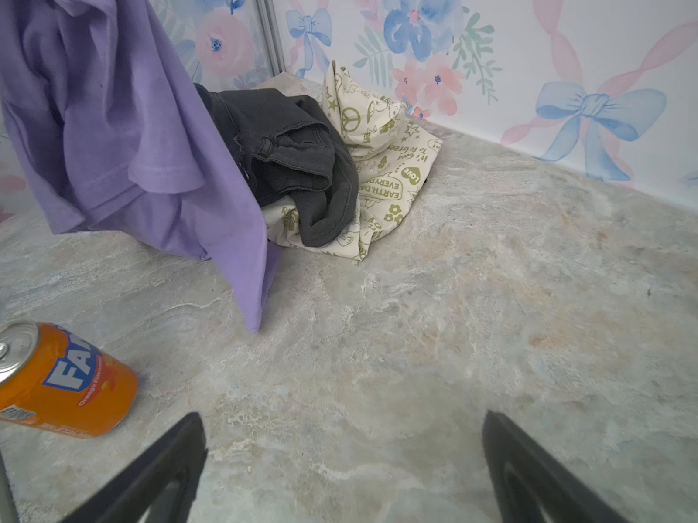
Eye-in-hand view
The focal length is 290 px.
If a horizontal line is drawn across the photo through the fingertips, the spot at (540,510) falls below it.
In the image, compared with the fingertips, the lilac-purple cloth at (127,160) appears higher.
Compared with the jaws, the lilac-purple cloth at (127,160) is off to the left.
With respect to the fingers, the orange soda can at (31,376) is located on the left.
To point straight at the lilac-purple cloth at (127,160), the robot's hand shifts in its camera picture up.
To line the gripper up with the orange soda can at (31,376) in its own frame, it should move 21.9 cm to the left and 7.4 cm down.
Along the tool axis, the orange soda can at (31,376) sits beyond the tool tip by 9.0 cm.
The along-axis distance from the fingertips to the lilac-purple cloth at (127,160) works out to 21.8 cm.
